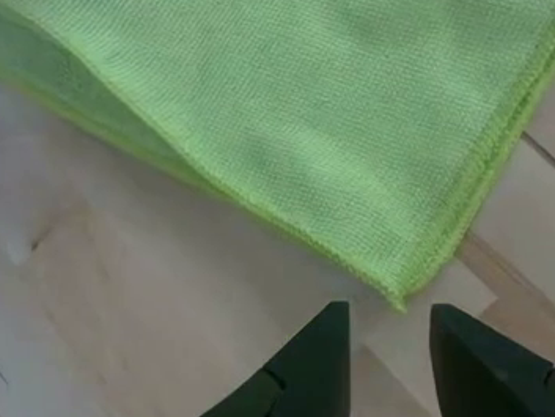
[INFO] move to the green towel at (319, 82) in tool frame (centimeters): left 2.4, then up 4.2, then forward 10.1
